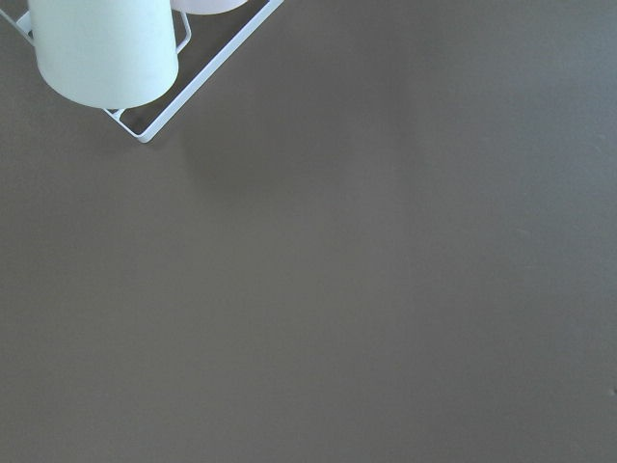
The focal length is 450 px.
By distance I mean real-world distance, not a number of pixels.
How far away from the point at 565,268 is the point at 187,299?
27.8 cm

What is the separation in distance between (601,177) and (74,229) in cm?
39.2

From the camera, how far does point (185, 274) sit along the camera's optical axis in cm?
32.0

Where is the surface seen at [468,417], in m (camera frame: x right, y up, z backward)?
(0.113, -0.131, -0.320)

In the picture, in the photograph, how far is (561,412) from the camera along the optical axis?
0.325 m

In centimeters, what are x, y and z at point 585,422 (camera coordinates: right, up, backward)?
(20.3, -13.8, -32.7)

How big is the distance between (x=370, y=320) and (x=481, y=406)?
0.328ft

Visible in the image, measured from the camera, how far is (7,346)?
1.024 ft

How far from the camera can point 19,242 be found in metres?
0.318

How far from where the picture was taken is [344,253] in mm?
326

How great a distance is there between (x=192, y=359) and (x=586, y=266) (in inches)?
11.66

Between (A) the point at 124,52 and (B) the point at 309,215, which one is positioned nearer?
(A) the point at 124,52

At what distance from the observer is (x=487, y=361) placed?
12.74 inches

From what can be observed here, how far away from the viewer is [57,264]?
0.317 m

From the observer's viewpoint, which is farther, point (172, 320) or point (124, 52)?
point (172, 320)

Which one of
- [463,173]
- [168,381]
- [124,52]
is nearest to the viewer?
[124,52]

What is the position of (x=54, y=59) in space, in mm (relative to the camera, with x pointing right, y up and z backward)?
(-111, 76, -195)

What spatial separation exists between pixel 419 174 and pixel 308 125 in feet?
0.294

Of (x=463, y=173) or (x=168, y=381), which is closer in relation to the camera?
(x=168, y=381)

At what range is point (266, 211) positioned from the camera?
326 mm

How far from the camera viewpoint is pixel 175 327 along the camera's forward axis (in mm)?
316

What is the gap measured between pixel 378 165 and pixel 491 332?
147 mm

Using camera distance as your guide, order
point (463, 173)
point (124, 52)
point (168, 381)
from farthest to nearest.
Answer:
point (463, 173) > point (168, 381) > point (124, 52)
